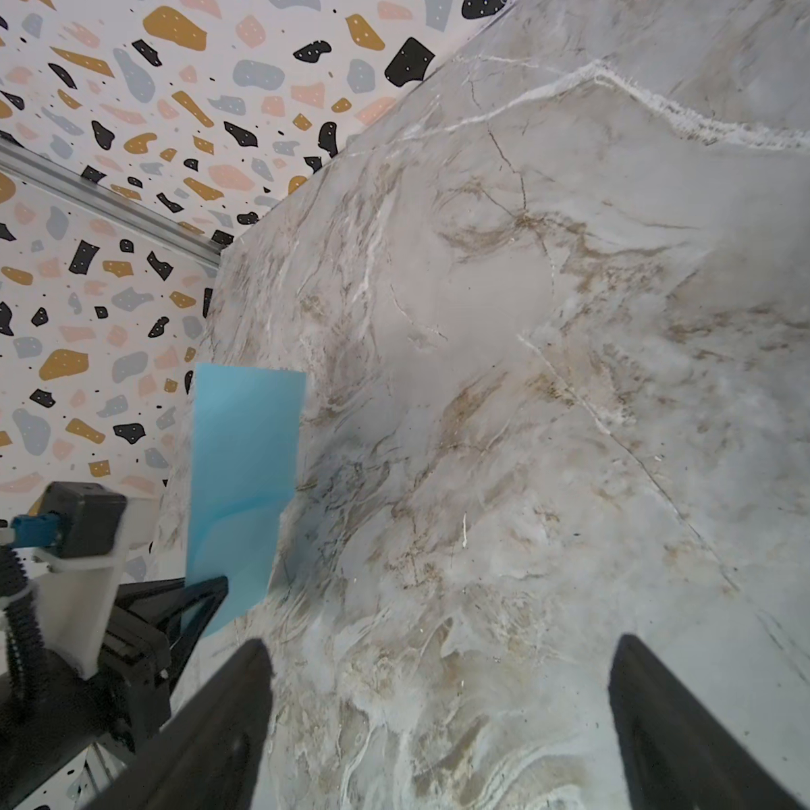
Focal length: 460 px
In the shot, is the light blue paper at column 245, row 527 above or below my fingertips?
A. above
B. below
A
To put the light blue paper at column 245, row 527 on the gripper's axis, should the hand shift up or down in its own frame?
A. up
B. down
B
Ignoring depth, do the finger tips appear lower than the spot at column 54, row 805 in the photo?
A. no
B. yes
A
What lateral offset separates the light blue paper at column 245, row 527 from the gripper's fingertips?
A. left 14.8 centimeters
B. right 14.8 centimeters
A
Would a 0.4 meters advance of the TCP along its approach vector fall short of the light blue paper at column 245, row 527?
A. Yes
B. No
B
